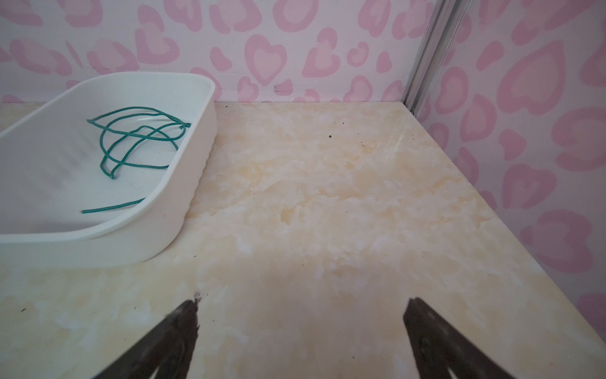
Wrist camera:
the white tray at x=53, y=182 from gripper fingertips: 0.29 meters
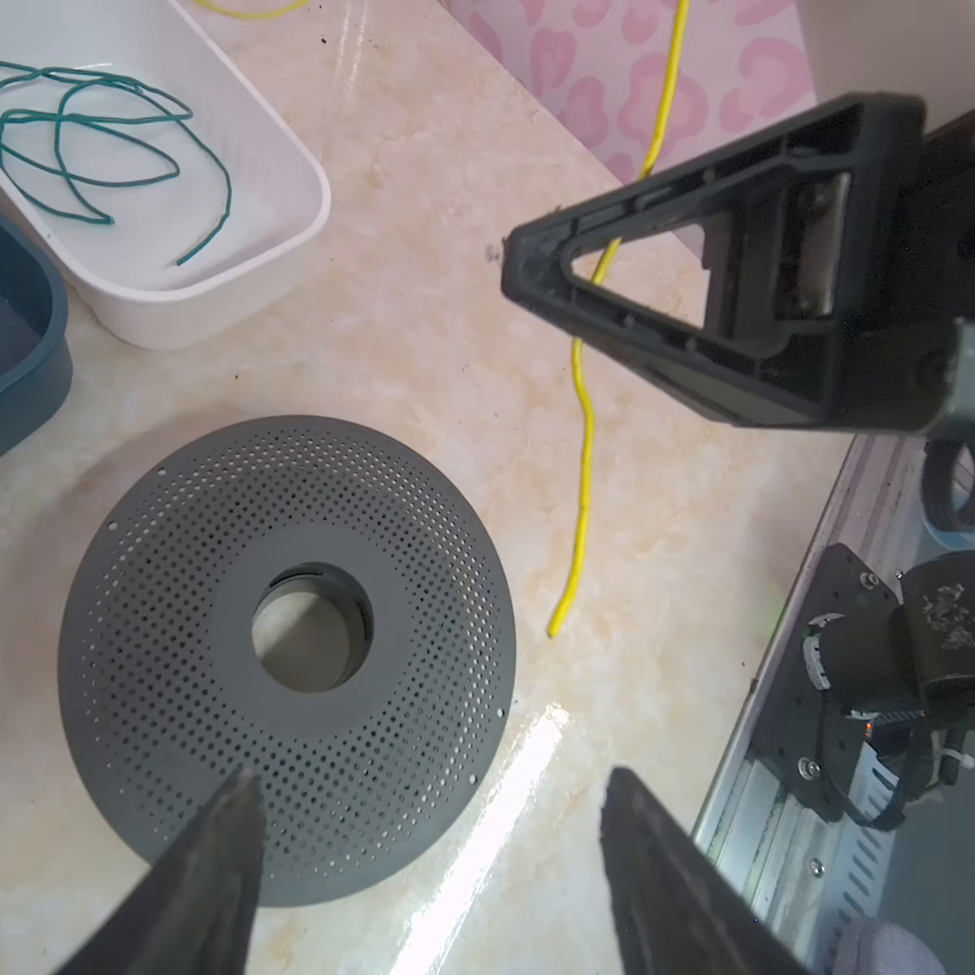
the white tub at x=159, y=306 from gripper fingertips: 0.28 meters
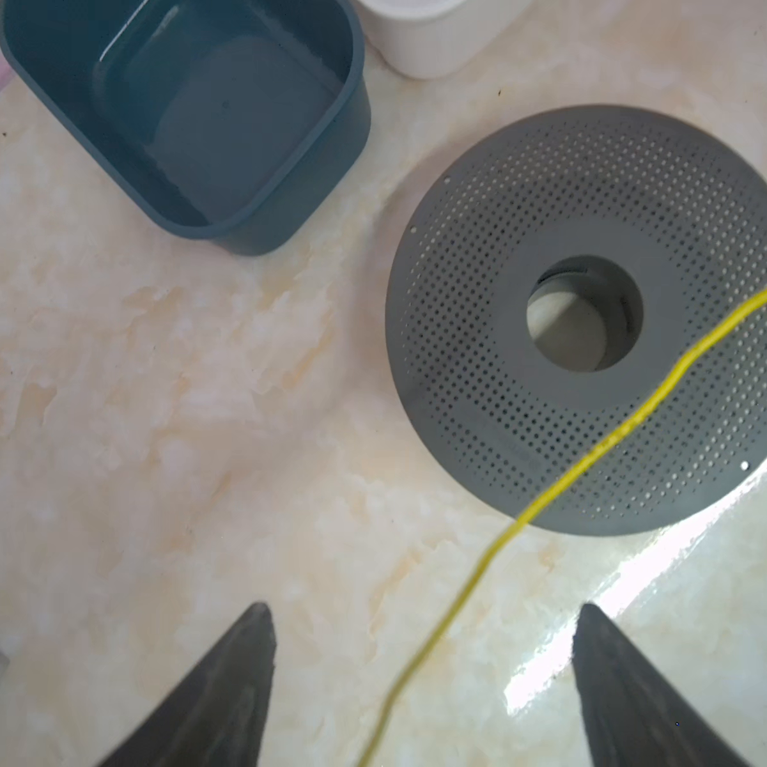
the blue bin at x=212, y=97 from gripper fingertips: 0.38 meters
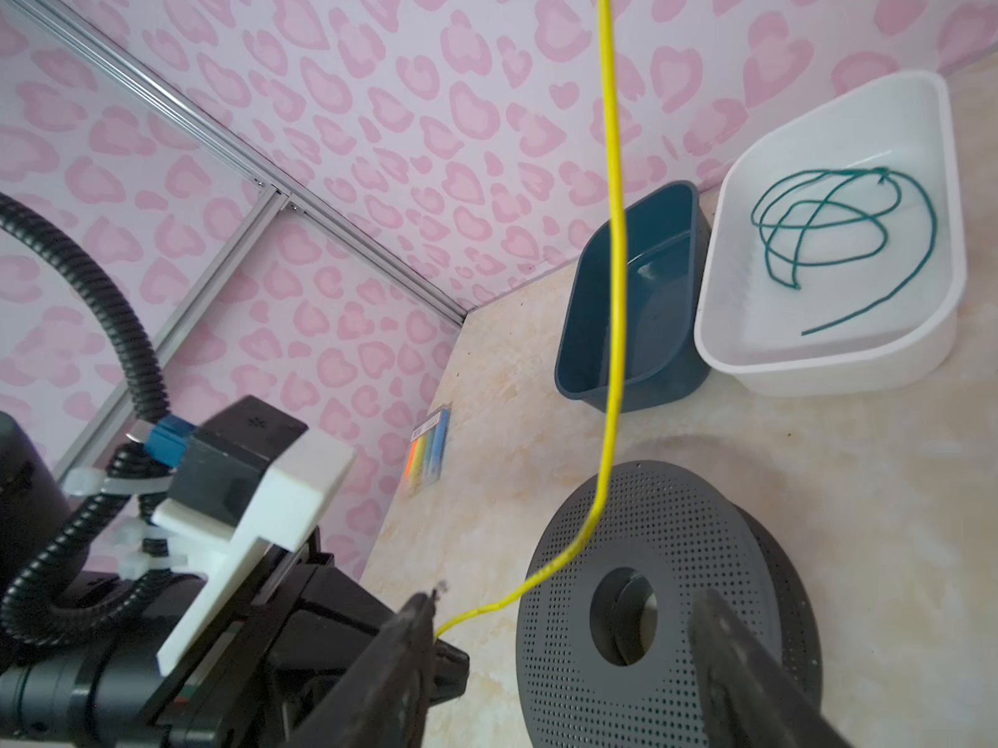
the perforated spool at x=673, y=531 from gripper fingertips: 0.20 meters
